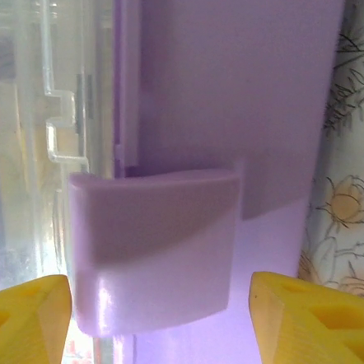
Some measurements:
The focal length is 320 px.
Depth reading at the purple latch @ (x=154, y=250)? (in mm)
86
Do you know how wide the purple latch @ (x=154, y=250) is? (in mm)
46
